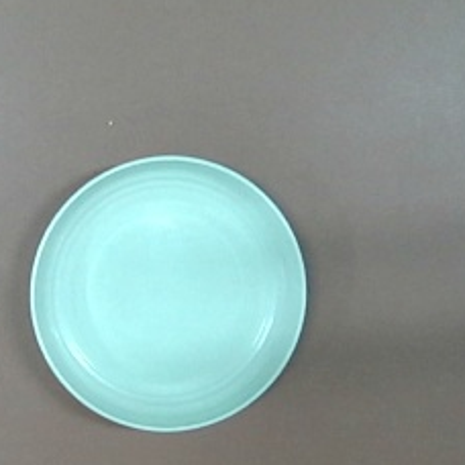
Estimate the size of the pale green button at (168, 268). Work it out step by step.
True size ≈ 18.1 cm
Opposite edges: (168, 158), (168, 431)
Apparent size = 431 − 158 = 273 px
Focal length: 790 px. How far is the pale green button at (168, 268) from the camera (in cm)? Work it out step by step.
Depth = focal length × true size / apparent size = 790 × 18.1 / 273 = 52.4 cm
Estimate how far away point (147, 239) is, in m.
0.529
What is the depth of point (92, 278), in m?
0.532
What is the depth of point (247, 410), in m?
0.547
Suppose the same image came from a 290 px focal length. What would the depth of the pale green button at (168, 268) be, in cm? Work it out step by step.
Depth = focal length × true size / apparent size = 290 × 18.1 / 273 = 19.2 cm
